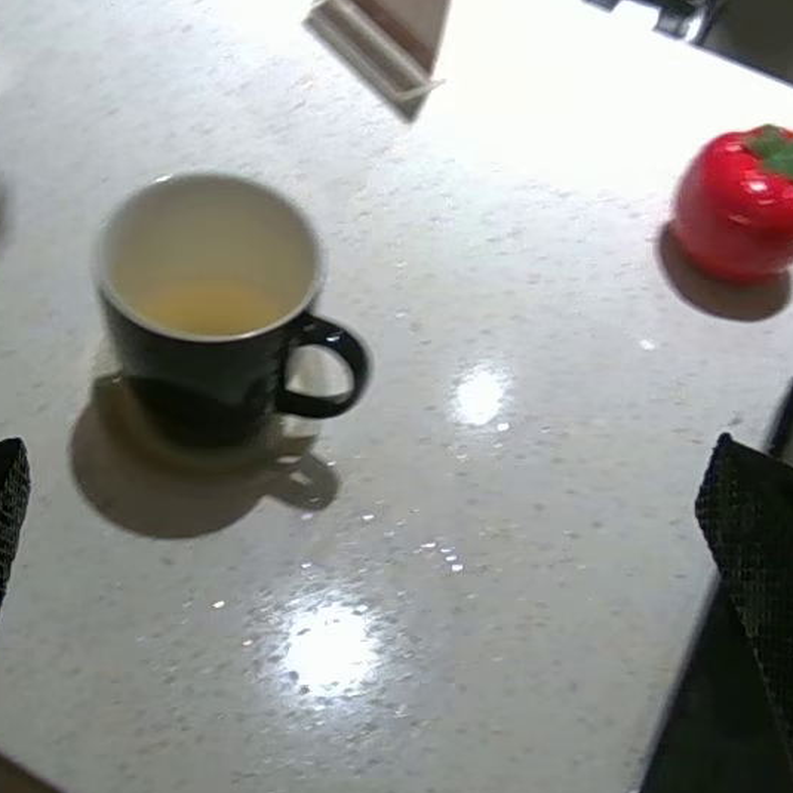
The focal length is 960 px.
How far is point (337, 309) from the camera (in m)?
0.495
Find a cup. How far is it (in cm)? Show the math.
Location: (206, 266)
Endpoints: (118, 355), (322, 264)
Apparent size = sqrt((322 - 118)^2 + (355 - 264)^2) = 223 px
True size: about 9.1 cm
Depth = focal length * true size / apparent size = 960 * 9.1 / 223 = 39.2 cm
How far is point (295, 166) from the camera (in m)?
0.543
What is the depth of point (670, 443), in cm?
46.7
